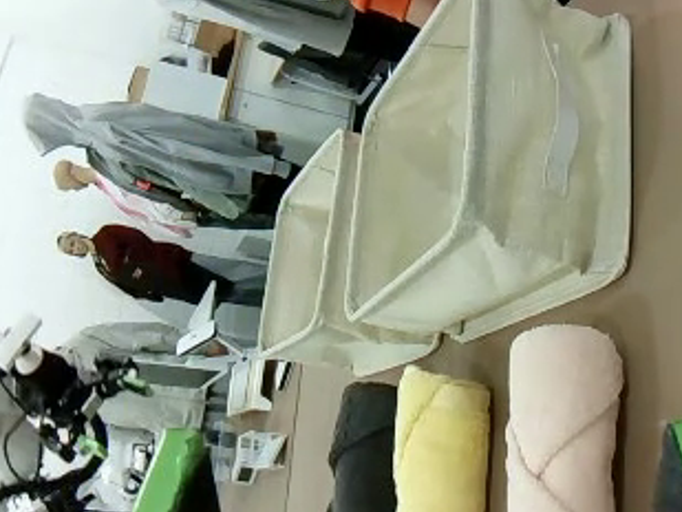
The pink towel at (559,497) lies at roughly 450 mm from the camera.
The range from the camera to the surface at (541,144) is 515 mm.
In camera coordinates, the surface at (1,248) has a depth of 5095 mm.
When the surface at (680,221) and the surface at (276,109) are compared by camera distance, the farther is the surface at (276,109).
The surface at (442,455) has a depth from the camera of 628 mm.
